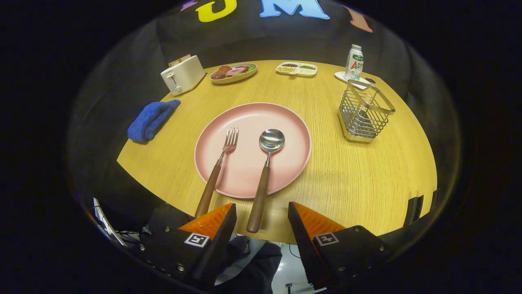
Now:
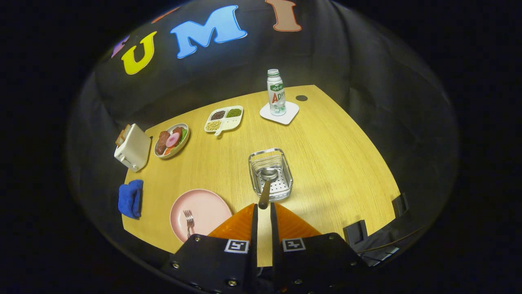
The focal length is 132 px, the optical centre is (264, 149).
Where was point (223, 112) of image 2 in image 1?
[296, 65]
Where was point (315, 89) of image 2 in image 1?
[380, 80]
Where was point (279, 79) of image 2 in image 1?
[361, 53]
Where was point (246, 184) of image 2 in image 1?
[325, 117]
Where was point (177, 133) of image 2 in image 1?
[242, 67]
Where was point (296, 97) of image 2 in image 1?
[365, 78]
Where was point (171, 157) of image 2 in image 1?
[230, 83]
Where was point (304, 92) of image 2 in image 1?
[372, 78]
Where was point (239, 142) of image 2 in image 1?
[315, 87]
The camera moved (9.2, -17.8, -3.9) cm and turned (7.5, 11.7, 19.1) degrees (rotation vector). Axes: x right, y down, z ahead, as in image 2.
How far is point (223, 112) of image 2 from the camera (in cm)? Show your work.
Same point in image 1: (296, 65)
Lens distortion: too large to triangulate
Depth ≈ 53.6 cm
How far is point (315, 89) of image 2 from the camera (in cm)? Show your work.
Same point in image 1: (380, 80)
Lens distortion: too large to triangulate
Depth ≈ 60.9 cm
